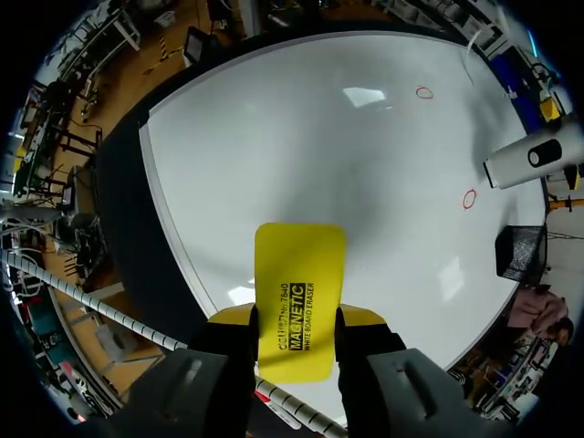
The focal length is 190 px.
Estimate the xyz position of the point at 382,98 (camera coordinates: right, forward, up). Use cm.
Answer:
(10.5, 18.2, 15.3)

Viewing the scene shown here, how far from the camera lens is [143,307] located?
177 millimetres

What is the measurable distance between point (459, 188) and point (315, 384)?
315 mm

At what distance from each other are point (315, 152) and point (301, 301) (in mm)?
141

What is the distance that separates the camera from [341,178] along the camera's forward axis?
18.0 cm

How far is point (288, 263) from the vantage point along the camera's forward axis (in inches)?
3.72

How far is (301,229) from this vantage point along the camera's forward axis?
3.73 inches

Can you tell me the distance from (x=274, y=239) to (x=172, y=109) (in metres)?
0.230

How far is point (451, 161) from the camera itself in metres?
0.183

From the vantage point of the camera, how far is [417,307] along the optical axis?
182mm

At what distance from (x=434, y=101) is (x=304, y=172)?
0.232 metres

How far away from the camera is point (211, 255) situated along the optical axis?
0.585 ft

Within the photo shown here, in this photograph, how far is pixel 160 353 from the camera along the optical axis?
18.9 centimetres

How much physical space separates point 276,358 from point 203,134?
0.217 m

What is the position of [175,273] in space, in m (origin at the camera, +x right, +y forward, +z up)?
(-0.134, 0.178, -0.055)

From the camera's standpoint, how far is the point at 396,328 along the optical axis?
0.181 metres

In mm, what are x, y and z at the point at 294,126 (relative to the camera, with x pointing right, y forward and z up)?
(-3, 180, 100)

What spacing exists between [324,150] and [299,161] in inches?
1.10
